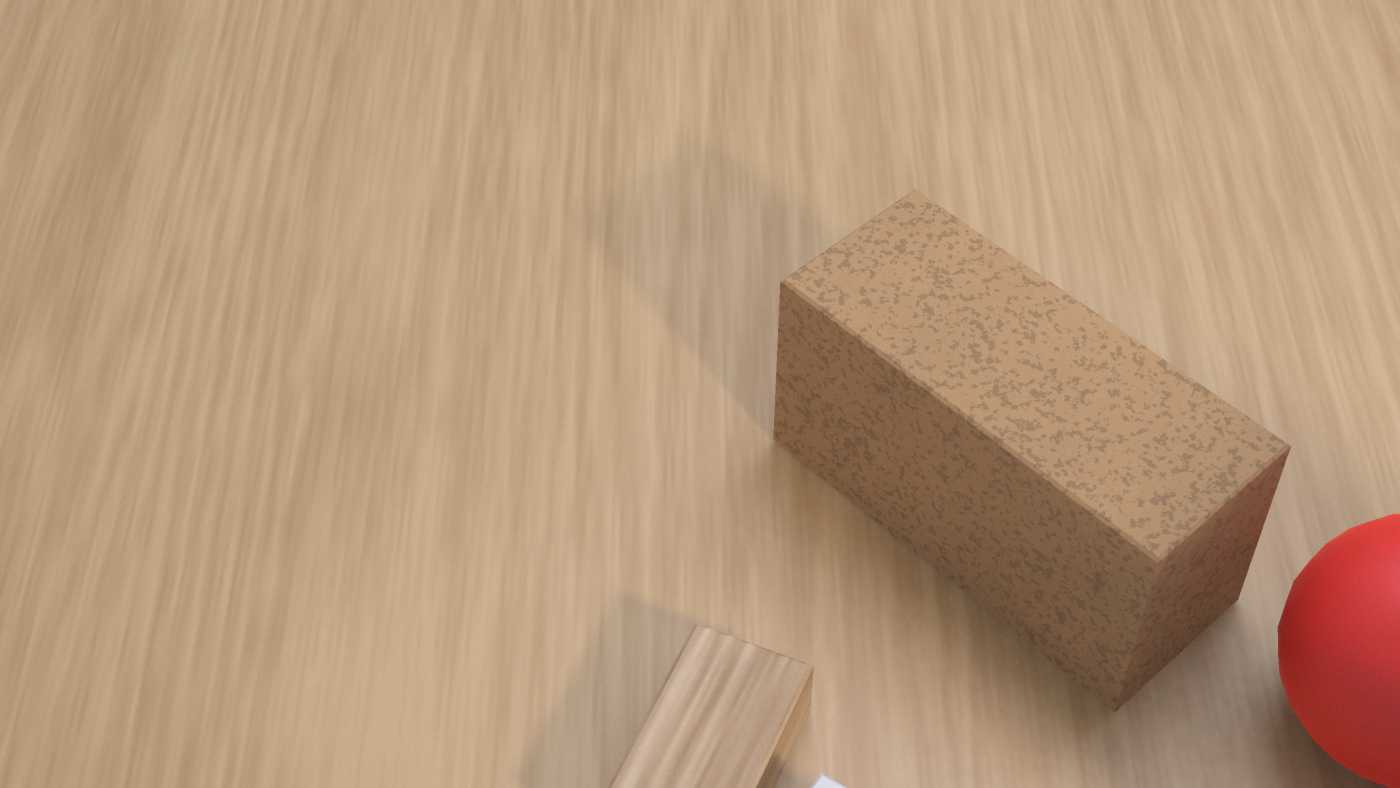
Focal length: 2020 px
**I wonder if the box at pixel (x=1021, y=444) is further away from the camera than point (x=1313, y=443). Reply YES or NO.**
NO

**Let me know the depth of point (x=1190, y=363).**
approx. 21.4 inches

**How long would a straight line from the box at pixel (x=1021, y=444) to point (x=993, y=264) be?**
approx. 2.2 inches

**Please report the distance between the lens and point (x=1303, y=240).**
approx. 22.6 inches

